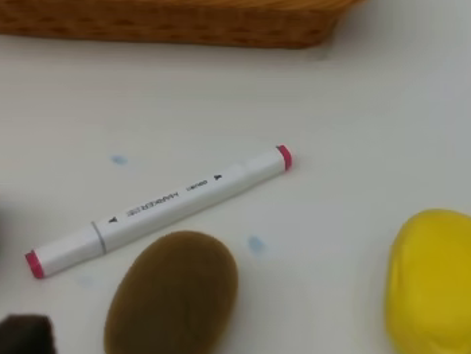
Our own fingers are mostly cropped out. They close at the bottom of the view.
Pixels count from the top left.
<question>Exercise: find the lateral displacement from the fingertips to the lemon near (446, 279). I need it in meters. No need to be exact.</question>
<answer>Maybe 0.05 m right.</answer>
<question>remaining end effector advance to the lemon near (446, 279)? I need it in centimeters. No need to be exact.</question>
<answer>The lemon near (446, 279): 24 cm.</answer>
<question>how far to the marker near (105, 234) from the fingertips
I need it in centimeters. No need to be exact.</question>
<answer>34 cm from the fingertips.</answer>
